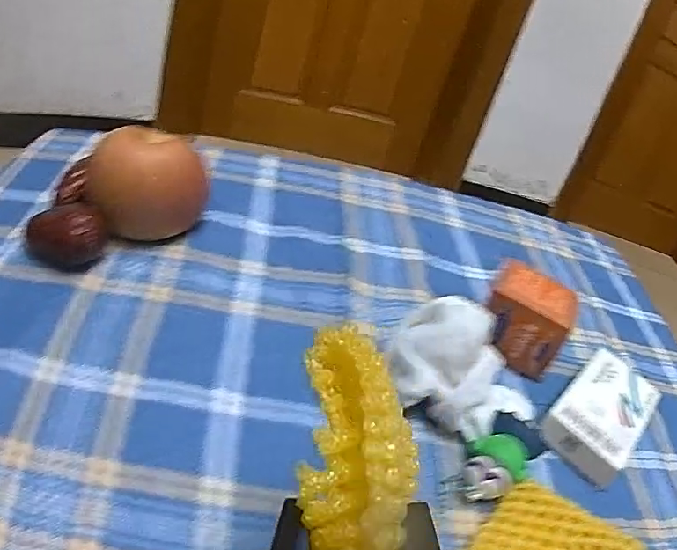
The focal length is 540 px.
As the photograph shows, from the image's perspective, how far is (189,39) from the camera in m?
1.50

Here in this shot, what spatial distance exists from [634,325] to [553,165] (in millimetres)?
1486

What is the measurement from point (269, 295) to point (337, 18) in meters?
1.58

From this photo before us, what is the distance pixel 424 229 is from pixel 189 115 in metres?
1.51

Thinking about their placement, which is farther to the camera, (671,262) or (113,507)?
(671,262)

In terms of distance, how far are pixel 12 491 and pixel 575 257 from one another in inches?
17.35

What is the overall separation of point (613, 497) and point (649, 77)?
199.6cm

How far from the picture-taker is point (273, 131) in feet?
6.04

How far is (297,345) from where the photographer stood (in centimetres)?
27.2

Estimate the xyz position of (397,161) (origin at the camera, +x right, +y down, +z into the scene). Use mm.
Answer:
(208, -415, 1927)

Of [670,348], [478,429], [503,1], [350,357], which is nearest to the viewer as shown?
[350,357]

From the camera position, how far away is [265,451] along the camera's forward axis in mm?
215

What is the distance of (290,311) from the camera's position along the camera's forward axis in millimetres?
292

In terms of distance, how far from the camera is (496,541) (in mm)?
189

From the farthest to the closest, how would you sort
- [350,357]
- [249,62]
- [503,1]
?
[249,62] > [503,1] > [350,357]

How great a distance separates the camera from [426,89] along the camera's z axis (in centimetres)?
176.8

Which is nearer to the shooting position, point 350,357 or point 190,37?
point 350,357

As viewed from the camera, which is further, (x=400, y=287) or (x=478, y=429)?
(x=400, y=287)

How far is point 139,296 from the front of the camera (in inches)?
10.83

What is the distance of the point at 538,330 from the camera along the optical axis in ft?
0.92

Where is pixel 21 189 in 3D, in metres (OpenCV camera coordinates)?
(-0.226, -0.071, 0.340)

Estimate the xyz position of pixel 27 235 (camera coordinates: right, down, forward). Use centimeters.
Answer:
(-17.7, -3.0, 27.5)

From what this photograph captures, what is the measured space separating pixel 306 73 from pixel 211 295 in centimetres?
160.4
